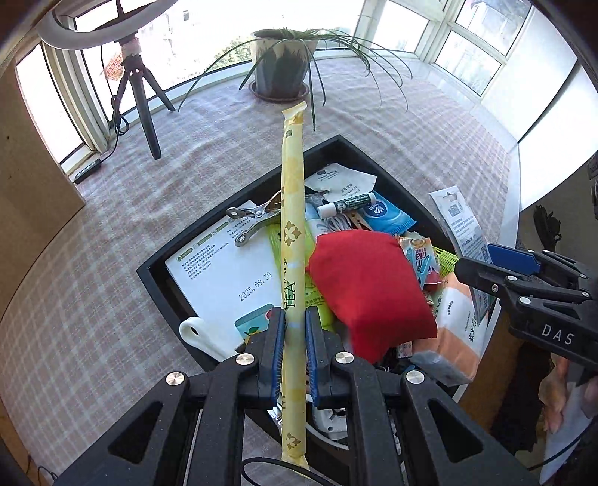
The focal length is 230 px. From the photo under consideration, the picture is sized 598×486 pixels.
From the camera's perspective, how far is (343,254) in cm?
19.2

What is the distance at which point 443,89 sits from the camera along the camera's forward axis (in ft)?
2.13

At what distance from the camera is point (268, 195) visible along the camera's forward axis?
0.27 meters

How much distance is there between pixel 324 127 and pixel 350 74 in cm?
34.1

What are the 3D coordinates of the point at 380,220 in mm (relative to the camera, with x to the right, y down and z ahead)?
(100, -38, 260)

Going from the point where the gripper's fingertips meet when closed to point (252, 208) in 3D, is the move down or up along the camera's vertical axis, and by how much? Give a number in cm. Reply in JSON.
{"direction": "up", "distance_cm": 8.1}

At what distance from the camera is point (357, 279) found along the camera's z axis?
17.8cm

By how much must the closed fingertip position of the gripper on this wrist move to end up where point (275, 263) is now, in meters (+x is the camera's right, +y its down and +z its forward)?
(-0.020, -0.024, 0.094)

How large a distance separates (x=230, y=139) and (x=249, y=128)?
1.67 inches

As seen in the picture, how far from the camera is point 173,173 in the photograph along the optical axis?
0.30 metres

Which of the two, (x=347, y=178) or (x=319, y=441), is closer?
(x=319, y=441)

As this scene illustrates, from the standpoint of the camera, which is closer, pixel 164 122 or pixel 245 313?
pixel 245 313

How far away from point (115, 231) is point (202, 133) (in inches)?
8.68

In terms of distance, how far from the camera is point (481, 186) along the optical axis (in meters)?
0.40

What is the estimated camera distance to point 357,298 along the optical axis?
0.548 feet

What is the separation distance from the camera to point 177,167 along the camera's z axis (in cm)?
30.7

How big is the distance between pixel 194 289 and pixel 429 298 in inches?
9.79

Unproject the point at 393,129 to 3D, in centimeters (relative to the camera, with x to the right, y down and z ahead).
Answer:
(21.3, -26.7, 41.8)

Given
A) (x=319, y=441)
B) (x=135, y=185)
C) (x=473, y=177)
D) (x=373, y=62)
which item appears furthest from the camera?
(x=373, y=62)

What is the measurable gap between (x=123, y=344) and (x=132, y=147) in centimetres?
33.9

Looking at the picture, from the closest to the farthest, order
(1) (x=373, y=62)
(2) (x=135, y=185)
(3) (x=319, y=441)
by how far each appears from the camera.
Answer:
(3) (x=319, y=441), (2) (x=135, y=185), (1) (x=373, y=62)

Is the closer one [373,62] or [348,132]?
[348,132]

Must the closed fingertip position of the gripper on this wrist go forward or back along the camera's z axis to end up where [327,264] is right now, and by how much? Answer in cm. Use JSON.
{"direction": "forward", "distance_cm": 6.1}

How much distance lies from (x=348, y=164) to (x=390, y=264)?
0.614 feet

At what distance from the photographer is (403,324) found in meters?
0.16

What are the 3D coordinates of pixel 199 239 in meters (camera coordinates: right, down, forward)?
(-0.102, -0.014, 0.228)

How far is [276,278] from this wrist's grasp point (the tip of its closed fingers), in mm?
91
